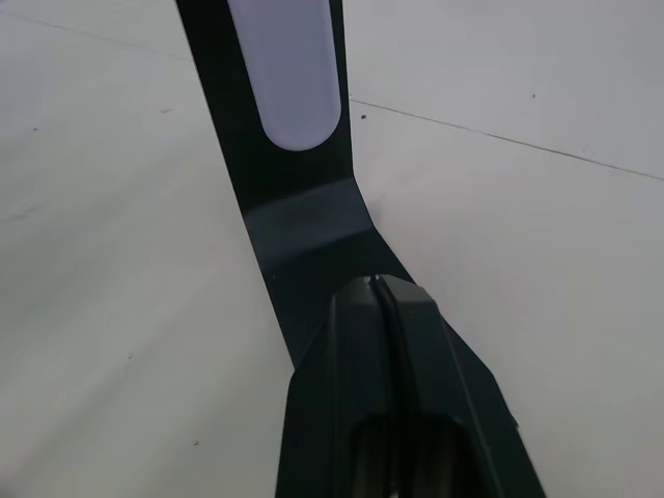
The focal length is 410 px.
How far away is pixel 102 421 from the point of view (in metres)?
0.135

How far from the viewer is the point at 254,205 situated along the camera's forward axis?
0.166 m

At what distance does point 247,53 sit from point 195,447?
12.1 cm

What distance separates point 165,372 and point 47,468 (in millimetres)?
43

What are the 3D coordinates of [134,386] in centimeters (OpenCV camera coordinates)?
(-7.0, 5.0, 14.3)

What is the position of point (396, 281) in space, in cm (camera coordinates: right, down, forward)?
(1.3, 0.7, 8.4)

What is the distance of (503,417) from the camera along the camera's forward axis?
2.41 inches

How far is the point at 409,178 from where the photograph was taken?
20.8cm

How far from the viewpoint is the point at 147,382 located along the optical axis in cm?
14.4

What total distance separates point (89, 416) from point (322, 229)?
107mm

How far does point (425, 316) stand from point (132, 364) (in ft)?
0.404

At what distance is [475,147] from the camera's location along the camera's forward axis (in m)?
0.224

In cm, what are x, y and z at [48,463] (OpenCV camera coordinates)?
(-9.1, 6.9, 12.8)

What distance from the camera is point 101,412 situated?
0.137 metres

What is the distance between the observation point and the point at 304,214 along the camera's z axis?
16.9 cm

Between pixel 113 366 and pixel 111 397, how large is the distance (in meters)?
0.012

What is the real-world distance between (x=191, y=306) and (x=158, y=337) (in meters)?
0.017

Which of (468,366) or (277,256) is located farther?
(277,256)

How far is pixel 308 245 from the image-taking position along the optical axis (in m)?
0.166
